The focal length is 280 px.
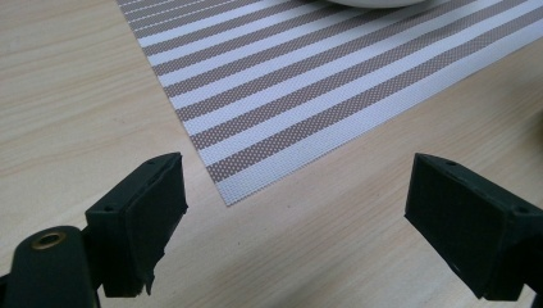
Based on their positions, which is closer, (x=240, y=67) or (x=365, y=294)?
(x=365, y=294)

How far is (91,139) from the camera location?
6.34 inches

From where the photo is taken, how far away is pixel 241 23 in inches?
8.66

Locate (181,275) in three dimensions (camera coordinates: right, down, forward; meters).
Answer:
(-0.041, 0.055, 0.125)

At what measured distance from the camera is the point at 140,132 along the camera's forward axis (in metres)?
0.164

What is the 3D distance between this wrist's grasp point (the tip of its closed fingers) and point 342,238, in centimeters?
4.7

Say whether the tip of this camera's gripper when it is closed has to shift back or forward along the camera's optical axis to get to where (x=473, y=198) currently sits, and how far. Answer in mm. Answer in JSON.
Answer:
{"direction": "back", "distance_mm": 45}

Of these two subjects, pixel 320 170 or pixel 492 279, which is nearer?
pixel 492 279

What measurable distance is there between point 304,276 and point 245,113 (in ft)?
0.323

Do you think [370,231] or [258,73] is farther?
[258,73]

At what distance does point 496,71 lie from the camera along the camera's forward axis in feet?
0.654

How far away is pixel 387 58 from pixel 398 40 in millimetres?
25

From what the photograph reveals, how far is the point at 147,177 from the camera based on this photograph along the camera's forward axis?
2.95 inches

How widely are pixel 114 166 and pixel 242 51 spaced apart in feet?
0.378

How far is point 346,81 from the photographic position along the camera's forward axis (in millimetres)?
189

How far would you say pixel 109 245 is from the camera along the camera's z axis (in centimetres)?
6.3

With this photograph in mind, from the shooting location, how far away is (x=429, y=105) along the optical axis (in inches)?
7.10

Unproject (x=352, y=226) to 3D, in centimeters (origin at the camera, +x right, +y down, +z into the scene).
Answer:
(4.1, 3.6, 13.8)

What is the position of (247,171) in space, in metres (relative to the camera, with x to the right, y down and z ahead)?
(-0.013, 0.009, 0.152)

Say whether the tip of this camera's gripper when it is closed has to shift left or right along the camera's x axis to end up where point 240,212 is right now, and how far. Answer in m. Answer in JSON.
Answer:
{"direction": "left", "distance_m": 0.025}

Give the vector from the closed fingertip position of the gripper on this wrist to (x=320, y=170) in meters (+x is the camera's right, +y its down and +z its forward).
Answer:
(0.018, 0.001, 0.041)

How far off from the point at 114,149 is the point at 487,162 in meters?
0.214

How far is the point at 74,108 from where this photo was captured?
17.2 cm

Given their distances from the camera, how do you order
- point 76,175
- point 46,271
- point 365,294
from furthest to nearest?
1. point 76,175
2. point 365,294
3. point 46,271

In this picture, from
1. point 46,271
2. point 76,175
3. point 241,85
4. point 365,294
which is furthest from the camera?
point 241,85

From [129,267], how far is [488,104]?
0.221 meters

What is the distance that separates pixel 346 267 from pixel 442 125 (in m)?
0.110
